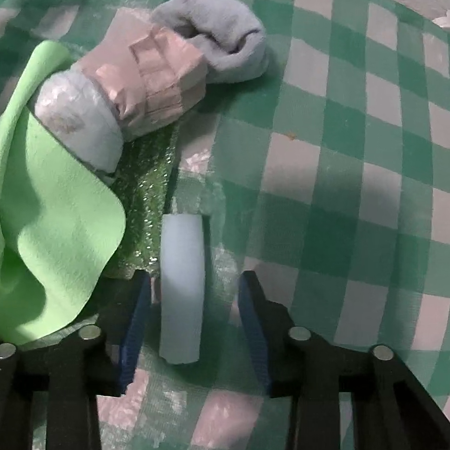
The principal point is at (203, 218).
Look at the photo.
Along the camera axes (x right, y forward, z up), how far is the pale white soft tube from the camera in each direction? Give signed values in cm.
[-0.5, 12.9, -1.5]
